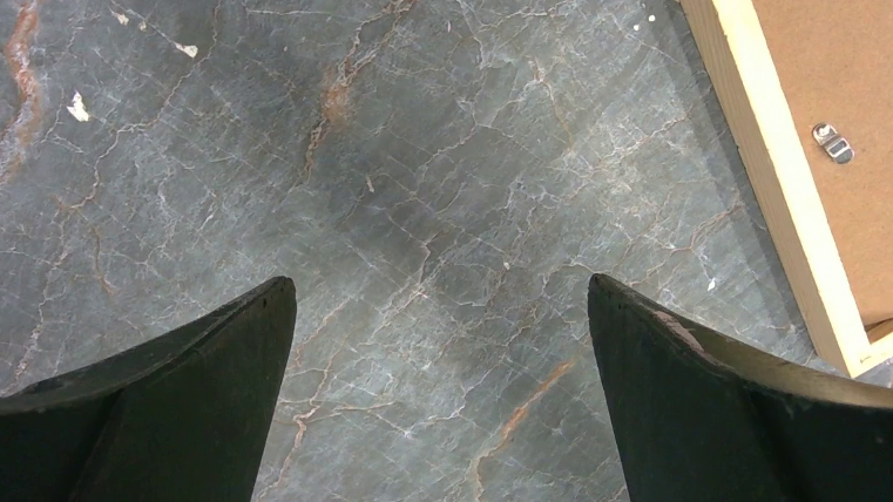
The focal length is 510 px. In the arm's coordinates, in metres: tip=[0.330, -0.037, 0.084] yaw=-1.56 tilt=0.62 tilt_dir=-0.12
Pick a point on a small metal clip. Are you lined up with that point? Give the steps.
Small metal clip: at (830, 138)
Where the gripper would land if lowered vertically: (423, 219)
Gap right in the picture ≈ 0.184 m
Gap up in the picture ≈ 0.034 m
Picture right, in the arm's axes = (cos(yaw), sin(yaw)) = (cos(-1.56), sin(-1.56)) = (0.011, -1.000)
Picture up, in the arm's axes = (-sin(yaw), cos(yaw)) = (1.000, 0.011)
Move = gap right × picture right + gap up × picture up = 0.184 × (0.011, -1.000) + 0.034 × (1.000, 0.011) = (0.036, -0.184) m
Target = tip + move = (0.330, -0.037) + (0.036, -0.184) = (0.366, -0.221) m
Length of the move = √(0.036² + (-0.184)²) = 0.187 m
Lined up (within 0.02 m)? 0.187 ≥ 0.02, so no
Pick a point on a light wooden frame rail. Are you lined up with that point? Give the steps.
Light wooden frame rail: at (853, 348)
Where the gripper would land if lowered vertically: (423, 219)
Gap right in the picture ≈ 0.214 m
Gap up in the picture ≈ -0.070 m
Picture right, in the arm's axes = (cos(yaw), sin(yaw)) = (cos(-1.56), sin(-1.56)) = (0.011, -1.000)
Picture up, in the arm's axes = (-sin(yaw), cos(yaw)) = (1.000, 0.011)
Move = gap right × picture right + gap up × picture up = 0.214 × (0.011, -1.000) + (-0.070) × (1.000, 0.011) = (-0.068, -0.215) m
Target = tip + move = (0.330, -0.037) + (-0.068, -0.215) = (0.262, -0.252) m
Length of the move = √((-0.068)² + (-0.215)²) = 0.225 m
Lined up (within 0.02 m)? 0.225 ≥ 0.02, so no
